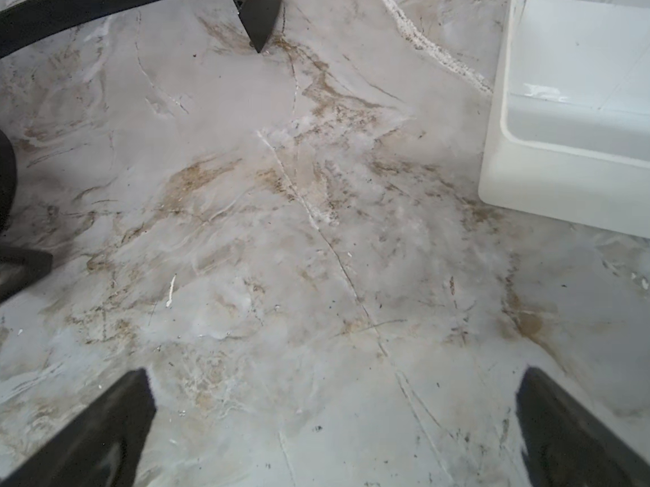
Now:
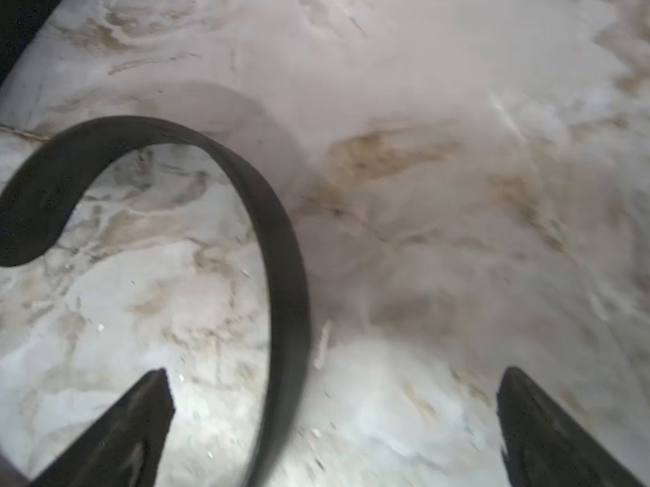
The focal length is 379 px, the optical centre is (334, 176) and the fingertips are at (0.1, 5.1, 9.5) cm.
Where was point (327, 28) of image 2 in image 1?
[167, 113]
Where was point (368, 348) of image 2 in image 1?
[197, 284]
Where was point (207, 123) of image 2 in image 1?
[95, 181]
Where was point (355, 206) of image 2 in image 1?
[187, 206]
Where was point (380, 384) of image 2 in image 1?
[205, 302]
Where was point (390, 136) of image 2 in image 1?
[204, 164]
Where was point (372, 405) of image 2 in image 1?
[200, 316]
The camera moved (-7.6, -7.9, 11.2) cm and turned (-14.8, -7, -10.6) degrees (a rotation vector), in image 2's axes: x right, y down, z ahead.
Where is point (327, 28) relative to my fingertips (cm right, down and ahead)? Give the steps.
Match in image 1: (167, 113)
Lens distortion: small
Corrected for the turn = (167, 113) rotated by (14.8, 7, 10.6) degrees = (232, -17)
Shift in x = 232 - 327 = -95 px
Pixels from centre = 232 - 334 = -102 px
Depth = (focal length × move right - pixels from centre × move ahead) / shift = (379 × (-7.6) - (-102) × 11.2) / (-95) = (-2880.4 - (-1142.4)) / (-95) = -1738 / (-95) = 18.3 cm
Right of the camera ≈ -0.3 cm
Down from the camera ≈ -6.7 cm
From the fingertips = (right, down, depth) - fingertips = (-0.3, -6.7, 18.3) - (0.1, 5.1, 9.5) = (-0.4, -11.8, 8.8) cm
Would the fingertips close on that exact spot? no
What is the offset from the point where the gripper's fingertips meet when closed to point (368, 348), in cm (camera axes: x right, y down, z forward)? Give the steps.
Match in image 1: (197, 284)
Lens distortion: small
Corrected for the turn = (197, 284) rotated by (14.8, 7, 10.6) degrees = (243, 161)
Shift in y = 161 - 348 = -187 px
Pixels from centre = 161 - 176 = -15 px
Depth = (focal length × move down - pixels from centre × move ahead) / shift = (379 × (-7.9) - (-15) × 11.2) / (-187) = (-2994.1 - (-168)) / (-187) = -2826.1 / (-187) = 15.1 cm
Right of the camera ≈ 1.3 cm
Down from the camera ≈ 6.4 cm
From the fingertips = (right, down, depth) - fingertips = (1.3, 6.4, 15.1) - (0.1, 5.1, 9.5) = (1.2, 1.3, 5.6) cm
Would the fingertips close on that exact spot? no
